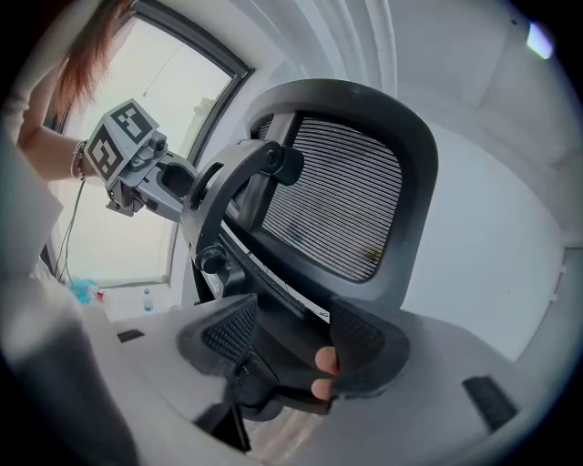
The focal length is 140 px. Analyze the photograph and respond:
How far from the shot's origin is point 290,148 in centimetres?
11.2

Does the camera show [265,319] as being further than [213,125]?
No

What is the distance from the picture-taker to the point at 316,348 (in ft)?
0.289

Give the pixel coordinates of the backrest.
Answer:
(337, 200)

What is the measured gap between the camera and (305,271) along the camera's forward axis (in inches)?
4.16

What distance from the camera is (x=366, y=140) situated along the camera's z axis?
10.8cm

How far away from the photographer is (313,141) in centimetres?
11.7

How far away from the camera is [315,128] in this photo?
0.116 meters

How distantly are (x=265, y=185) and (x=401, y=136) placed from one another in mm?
126

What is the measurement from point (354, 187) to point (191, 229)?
0.482 ft

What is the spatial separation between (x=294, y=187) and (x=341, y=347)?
135mm

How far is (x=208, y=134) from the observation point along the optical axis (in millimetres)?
672

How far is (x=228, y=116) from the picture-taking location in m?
0.606

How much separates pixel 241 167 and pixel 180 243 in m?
0.975

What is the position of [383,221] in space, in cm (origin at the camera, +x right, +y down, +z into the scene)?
(7.5, -0.7, 10.1)

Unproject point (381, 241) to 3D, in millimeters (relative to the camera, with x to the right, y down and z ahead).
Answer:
(72, 10, 101)

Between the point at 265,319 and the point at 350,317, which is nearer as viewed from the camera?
the point at 350,317

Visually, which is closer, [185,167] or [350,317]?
[350,317]
